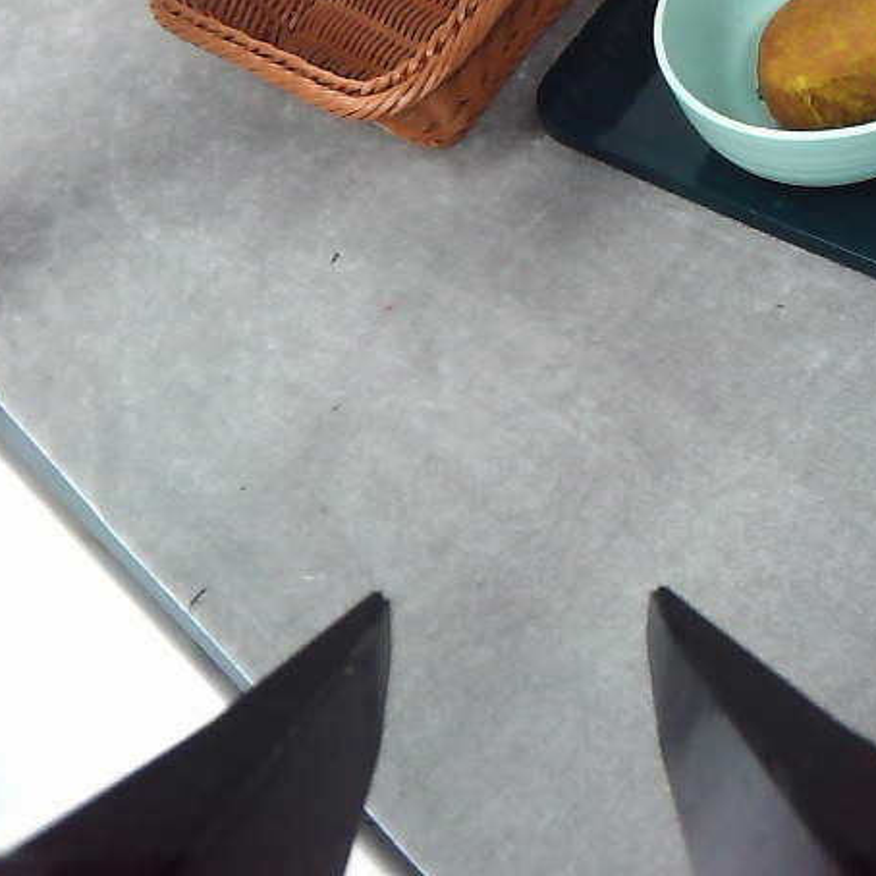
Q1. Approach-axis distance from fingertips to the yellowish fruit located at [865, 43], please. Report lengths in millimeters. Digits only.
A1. 210

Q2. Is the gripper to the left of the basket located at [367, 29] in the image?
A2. Nope.

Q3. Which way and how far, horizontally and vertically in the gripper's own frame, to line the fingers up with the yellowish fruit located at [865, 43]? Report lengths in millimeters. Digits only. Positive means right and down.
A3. (116, -81)

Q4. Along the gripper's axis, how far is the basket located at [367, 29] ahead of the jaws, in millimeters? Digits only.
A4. 379

